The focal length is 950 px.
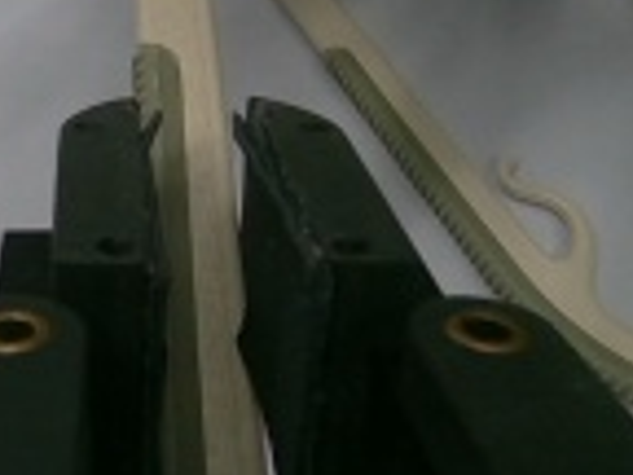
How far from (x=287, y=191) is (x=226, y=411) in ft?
0.070

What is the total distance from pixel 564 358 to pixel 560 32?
6.48 inches

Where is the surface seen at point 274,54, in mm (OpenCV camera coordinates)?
(-10, -43, 223)

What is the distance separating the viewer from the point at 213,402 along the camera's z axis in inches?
3.61

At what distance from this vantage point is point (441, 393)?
0.231 ft

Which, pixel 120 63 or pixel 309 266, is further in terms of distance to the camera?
pixel 120 63

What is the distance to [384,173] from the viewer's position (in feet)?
0.686

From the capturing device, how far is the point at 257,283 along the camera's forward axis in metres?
0.094

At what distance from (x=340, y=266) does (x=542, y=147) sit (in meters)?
0.142

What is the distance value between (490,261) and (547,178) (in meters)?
0.024

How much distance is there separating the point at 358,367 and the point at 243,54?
15.2 centimetres

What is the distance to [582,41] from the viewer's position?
8.87 inches

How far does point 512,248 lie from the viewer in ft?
0.657

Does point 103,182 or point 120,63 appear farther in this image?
point 120,63

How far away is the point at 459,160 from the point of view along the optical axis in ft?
0.687

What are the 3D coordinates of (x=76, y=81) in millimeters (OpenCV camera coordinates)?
(-57, -37, 221)

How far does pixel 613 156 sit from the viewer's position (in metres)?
0.212

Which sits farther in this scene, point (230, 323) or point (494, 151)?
point (494, 151)

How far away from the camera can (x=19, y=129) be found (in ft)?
0.702

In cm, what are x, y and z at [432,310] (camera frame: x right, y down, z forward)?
(0.8, 0.5, 7.9)

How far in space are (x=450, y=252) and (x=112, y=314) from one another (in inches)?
5.12
